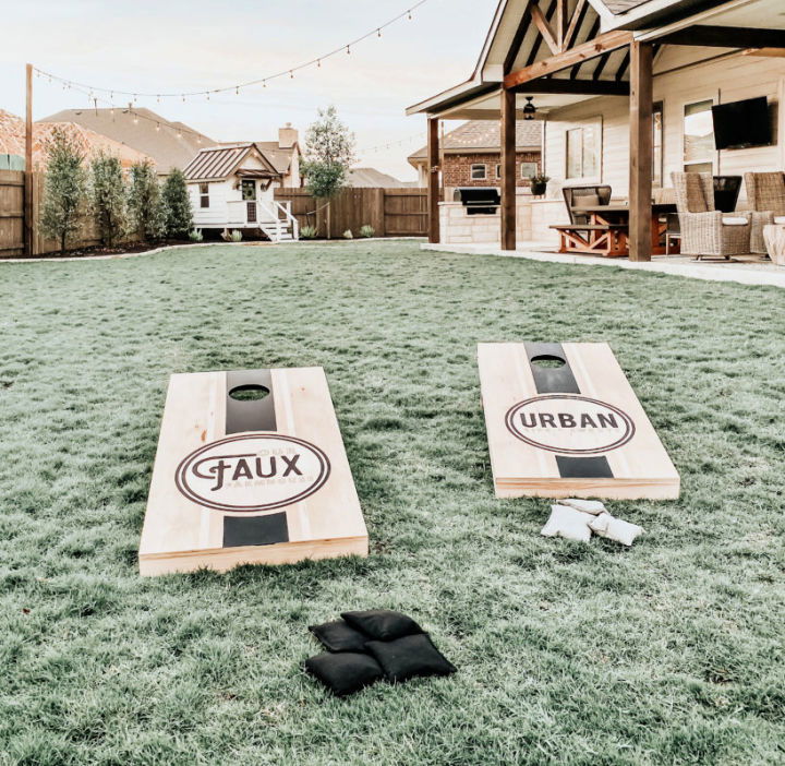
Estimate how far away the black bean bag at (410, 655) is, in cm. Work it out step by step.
Edge pixels: (366, 644), (455, 670)
True span ≈ 22.1 cm
Span in the image = √((455 − 366)² + (670 − 644)²) = 93 px
Focal length ≈ 820 px
Distance = focal length × true span ÷ span in the image = 820 × 22.1 ÷ 93 = 194.9 cm
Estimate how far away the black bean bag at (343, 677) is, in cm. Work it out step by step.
Edge pixels: (306, 671), (382, 673)
True span ≈ 17.6 cm
Span in the image = √((382 − 306)² + (673 − 671)²) = 76 px
Distance = focal length × true span ÷ span in the image = 820 × 17.6 ÷ 76 = 189.9 cm
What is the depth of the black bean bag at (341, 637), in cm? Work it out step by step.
Edge pixels: (313, 636), (364, 636)
True span ≈ 12.9 cm
Span in the image = 364 − 313 = 51 px
Distance = focal length × true span ÷ span in the image = 820 × 12.9 ÷ 51 = 207.4 cm
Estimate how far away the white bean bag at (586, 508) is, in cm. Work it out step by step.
Edge pixels: (560, 503), (605, 507)
True span ≈ 15.8 cm
Span in the image = √((605 − 560)² + (507 − 503)²) = 45 px
Distance = focal length × true span ÷ span in the image = 820 × 15.8 ÷ 45 = 287.9 cm
